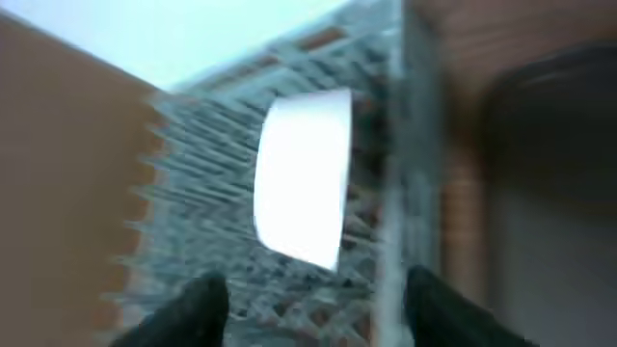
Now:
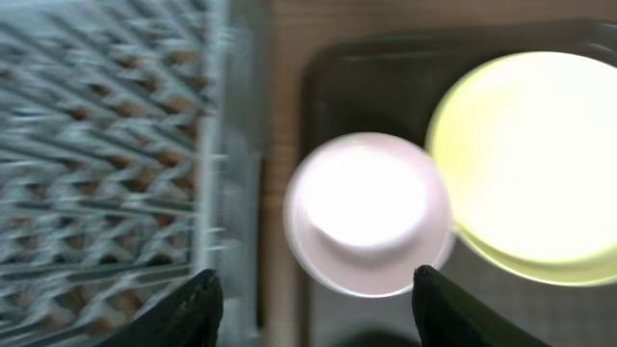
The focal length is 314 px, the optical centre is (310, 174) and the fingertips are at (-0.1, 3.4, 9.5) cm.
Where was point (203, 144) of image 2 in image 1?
[386, 181]
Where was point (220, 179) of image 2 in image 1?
[403, 211]
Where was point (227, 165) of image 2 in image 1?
[408, 199]
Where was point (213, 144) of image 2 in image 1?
[395, 180]
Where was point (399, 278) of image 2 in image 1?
out of view
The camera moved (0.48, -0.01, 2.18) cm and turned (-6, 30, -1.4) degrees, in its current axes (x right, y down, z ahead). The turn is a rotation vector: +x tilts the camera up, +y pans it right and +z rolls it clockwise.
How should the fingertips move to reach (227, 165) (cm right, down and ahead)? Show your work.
Match in image 1: (408, 199)
Lens distortion: small, but the shift is too small to rely on once the turn is undone
Depth ~ 22.5 cm
Right of the camera = (x - centre x) * depth / focal length = (227 - 310) * 22.5 / 314 = -5.9 cm
Down from the camera = (y - centre y) * depth / focal length = (165 - 174) * 22.5 / 314 = -0.6 cm
Offset = (right, down, depth) - fingertips = (-5.9, -0.6, 22.5) - (-0.1, 3.4, 9.5) = (-5.8, -4.0, 13.0) cm
Between the fingers? no
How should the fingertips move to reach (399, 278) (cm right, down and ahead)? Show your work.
Match in image 1: out of view, so can't triangulate
Depth ~ 23.7 cm
Right of the camera = (x - centre x) * depth / focal length = (399 - 310) * 23.7 / 314 = 6.7 cm
Down from the camera = (y - centre y) * depth / focal length = (278 - 174) * 23.7 / 314 = 7.8 cm
Offset = (right, down, depth) - fingertips = (6.7, 7.8, 23.7) - (-0.1, 3.4, 9.5) = (6.8, 4.4, 14.2) cm
Between the fingers? no
